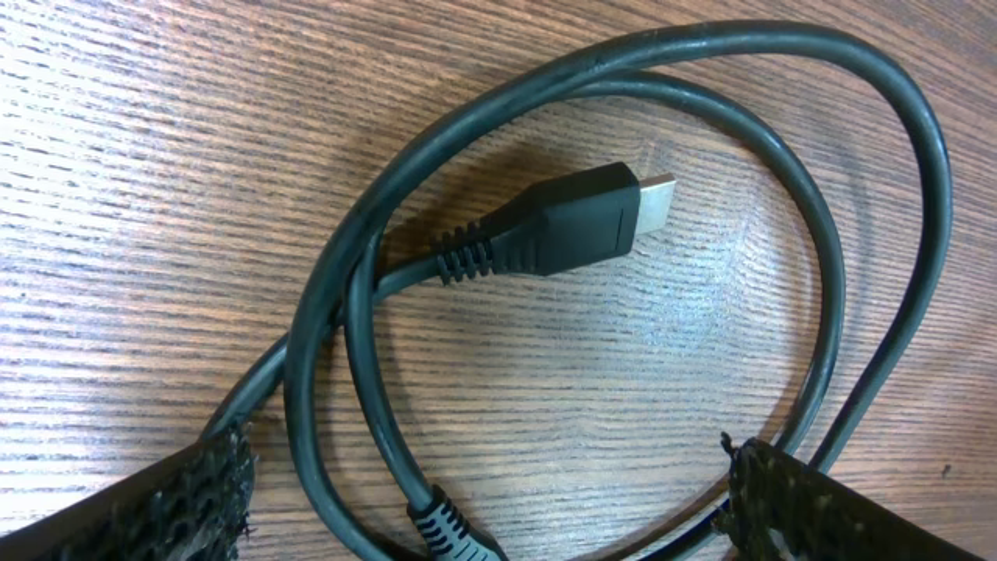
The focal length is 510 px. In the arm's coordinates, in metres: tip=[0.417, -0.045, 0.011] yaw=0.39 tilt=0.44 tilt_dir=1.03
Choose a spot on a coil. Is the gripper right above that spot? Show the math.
Coil: pixel (937, 203)
Spot straight below the gripper: (458, 407)
Offset right in the picture ≈ 0.138 m
Offset up in the picture ≈ 0.047 m
Picture right, in the arm's axes = (cos(yaw), sin(yaw)) = (cos(0.39), sin(0.39)) = (0.925, 0.380)
Picture up, in the arm's axes = (-sin(yaw), cos(yaw)) = (-0.380, 0.925)
Move = offset right × picture right + offset up × picture up = 0.138 × (0.925, 0.380) + 0.047 × (-0.380, 0.925) = (0.110, 0.096) m
Goal = tip + move = (0.417, -0.045) + (0.110, 0.096) = (0.527, 0.051) m
Distance to move = √(0.110² + 0.096²) = 0.146 m
Lined up (within 0.02 m)? 0.146 ≥ 0.02, so no
